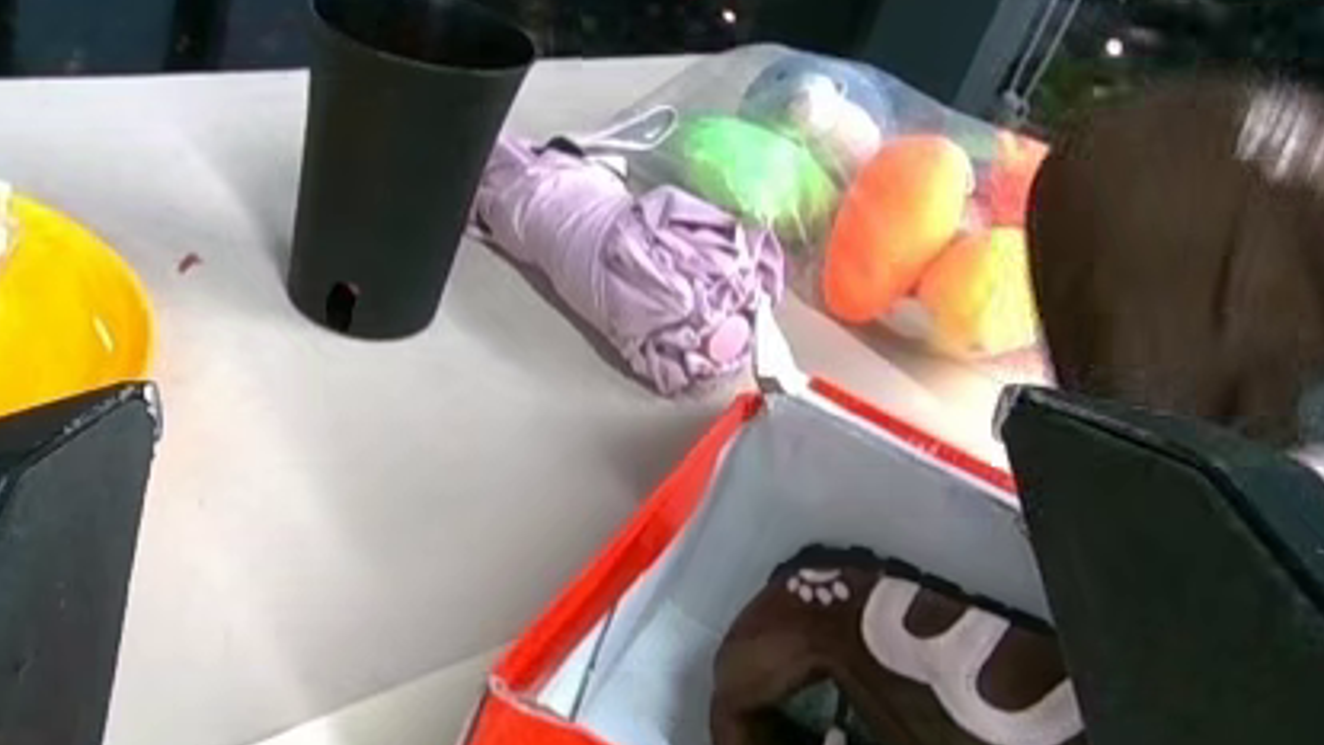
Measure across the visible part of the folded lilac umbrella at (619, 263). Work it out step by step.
Physical size ≈ 5.9 cm
Edges: (588, 326), (658, 186)
Size in pixels = √((658 − 588)² + (326 − 186)²) = 157 px
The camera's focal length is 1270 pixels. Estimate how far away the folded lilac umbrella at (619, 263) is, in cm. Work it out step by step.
Depth = focal length × physical size / size in pixels = 1270 × 5.9 / 157 = 47.7 cm
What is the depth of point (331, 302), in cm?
44.5
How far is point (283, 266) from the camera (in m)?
0.479
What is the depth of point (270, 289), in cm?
46.7
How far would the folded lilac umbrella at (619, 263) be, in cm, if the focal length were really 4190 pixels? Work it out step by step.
Depth = focal length × physical size / size in pixels = 4190 × 5.9 / 157 = 157.5 cm
